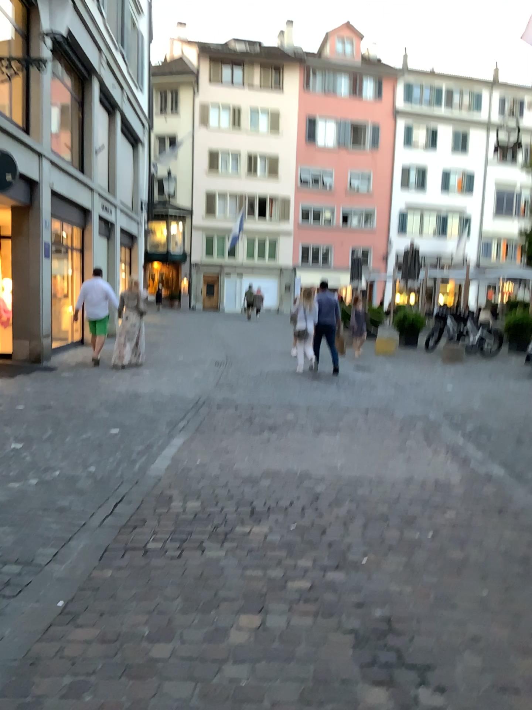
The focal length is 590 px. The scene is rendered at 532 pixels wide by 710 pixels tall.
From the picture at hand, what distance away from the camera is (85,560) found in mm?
3092

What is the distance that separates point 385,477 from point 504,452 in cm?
109

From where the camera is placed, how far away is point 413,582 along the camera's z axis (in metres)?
2.84

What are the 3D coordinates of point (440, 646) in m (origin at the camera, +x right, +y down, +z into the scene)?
(0.69, 1.18, 2.34)

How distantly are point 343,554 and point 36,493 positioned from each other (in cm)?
217

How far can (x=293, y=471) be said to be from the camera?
4.54 meters

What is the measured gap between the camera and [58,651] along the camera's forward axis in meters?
2.27

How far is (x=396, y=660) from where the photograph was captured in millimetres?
2219

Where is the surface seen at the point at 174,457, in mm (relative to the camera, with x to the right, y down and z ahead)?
(-762, 930, 4992)

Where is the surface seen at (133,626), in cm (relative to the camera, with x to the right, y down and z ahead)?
(-54, 115, 244)

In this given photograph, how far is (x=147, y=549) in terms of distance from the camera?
320cm

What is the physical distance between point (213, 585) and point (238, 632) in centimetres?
42

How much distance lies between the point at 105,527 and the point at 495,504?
2.45 m

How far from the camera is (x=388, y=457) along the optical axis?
15.7 feet

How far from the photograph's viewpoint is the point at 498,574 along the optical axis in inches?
120

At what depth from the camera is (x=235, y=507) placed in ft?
12.6
